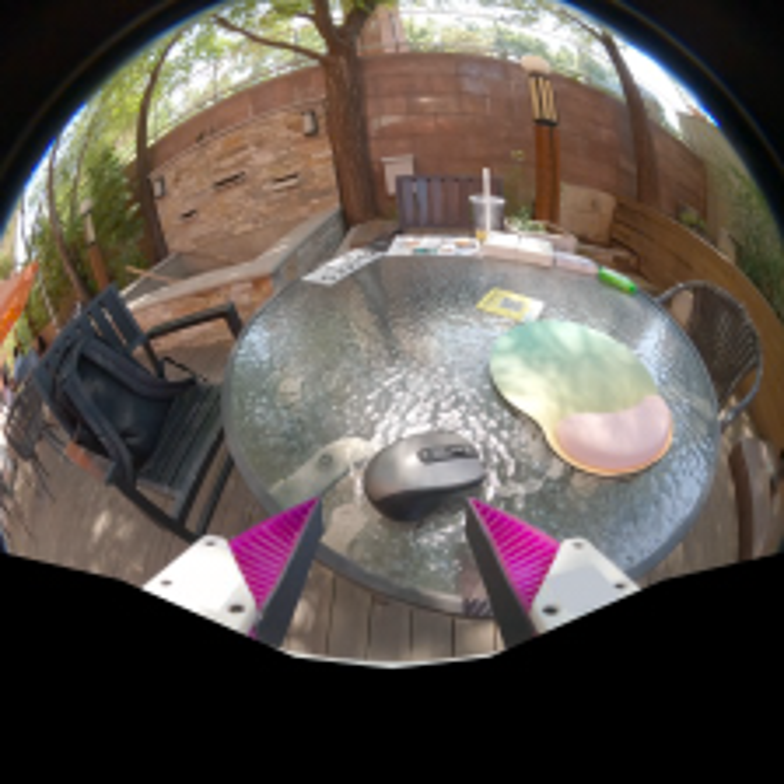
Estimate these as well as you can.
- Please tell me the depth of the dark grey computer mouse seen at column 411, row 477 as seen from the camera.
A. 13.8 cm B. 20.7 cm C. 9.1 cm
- B. 20.7 cm
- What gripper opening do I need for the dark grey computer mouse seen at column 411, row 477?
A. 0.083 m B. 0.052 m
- B. 0.052 m
